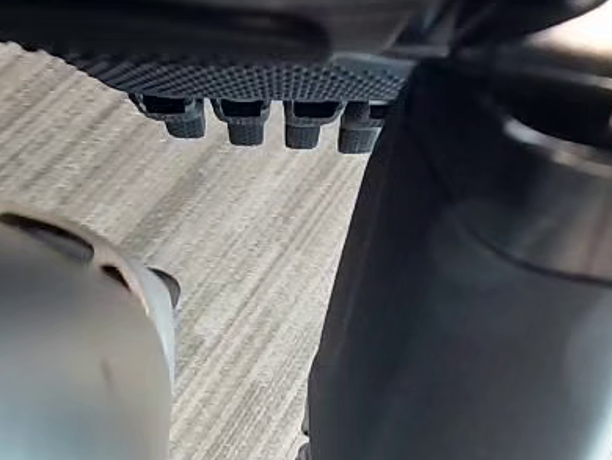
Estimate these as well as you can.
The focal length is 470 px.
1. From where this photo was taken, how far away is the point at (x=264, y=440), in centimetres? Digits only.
64.8
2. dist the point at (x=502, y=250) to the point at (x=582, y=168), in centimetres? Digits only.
0.9
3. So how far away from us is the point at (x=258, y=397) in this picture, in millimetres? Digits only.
647
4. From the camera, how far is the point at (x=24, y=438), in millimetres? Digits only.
74
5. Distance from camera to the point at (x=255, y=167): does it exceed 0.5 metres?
Yes.
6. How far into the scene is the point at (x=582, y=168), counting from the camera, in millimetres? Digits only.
39
